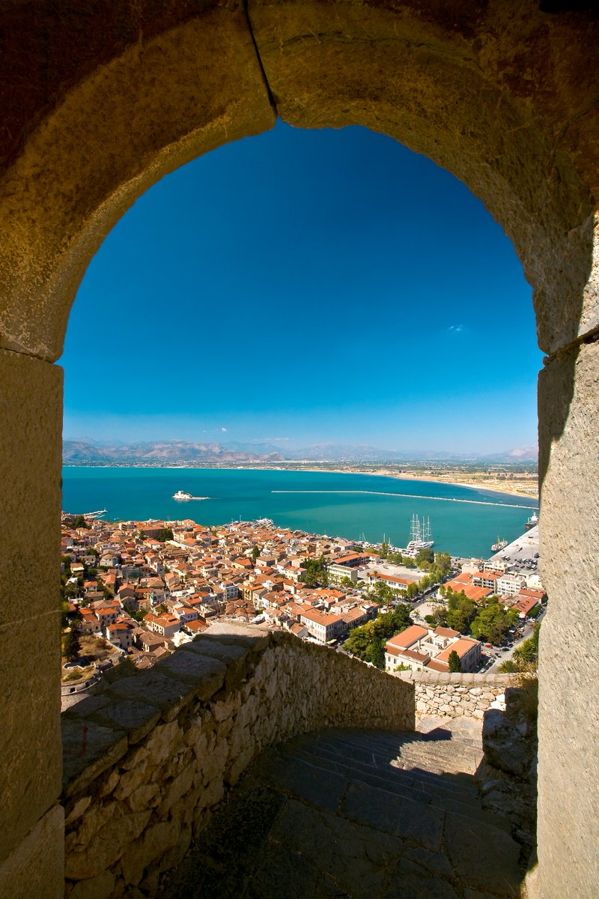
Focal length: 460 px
How far does the stone step at x=375, y=779 sit from the spot at x=29, y=640?

2.36 meters

Who's farther from the camera here, the spot at x=29, y=640 or the stone step at x=375, y=779?

the stone step at x=375, y=779

What depth would a depth sensor at the camera report for the spot at x=5, y=616?

2.32 meters

What is the depth value of the spot at x=99, y=101?

2.27 meters

I want to know how far the spot at x=132, y=142 is from the camera.

2.35 meters

How distant is the spot at x=5, y=616 from the spot at x=132, y=142?

2.49 meters

